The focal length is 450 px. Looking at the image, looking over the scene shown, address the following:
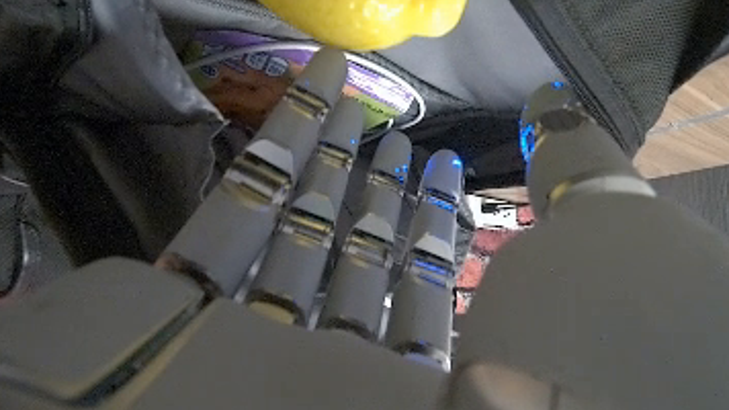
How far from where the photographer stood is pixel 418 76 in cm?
28.9

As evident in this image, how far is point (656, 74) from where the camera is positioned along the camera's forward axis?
178 mm

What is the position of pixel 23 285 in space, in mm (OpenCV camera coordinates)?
(-205, 46, 284)

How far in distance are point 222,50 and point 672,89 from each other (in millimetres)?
222

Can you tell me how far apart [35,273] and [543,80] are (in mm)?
314

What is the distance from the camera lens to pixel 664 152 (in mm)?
602

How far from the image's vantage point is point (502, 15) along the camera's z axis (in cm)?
21.0

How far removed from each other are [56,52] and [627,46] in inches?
8.21

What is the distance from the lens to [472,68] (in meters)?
0.267

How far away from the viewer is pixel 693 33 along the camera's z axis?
0.173 m

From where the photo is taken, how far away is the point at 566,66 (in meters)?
0.169

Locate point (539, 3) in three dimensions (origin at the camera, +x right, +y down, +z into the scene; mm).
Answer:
(56, -59, 145)

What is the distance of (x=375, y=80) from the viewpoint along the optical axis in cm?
28.9

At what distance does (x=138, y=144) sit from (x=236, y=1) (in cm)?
7.9

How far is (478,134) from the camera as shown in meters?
0.340

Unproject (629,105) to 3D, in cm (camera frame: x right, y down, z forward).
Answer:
(11.1, -3.8, 18.6)

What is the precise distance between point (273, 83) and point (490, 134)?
0.515ft

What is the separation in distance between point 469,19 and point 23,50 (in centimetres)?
18.4
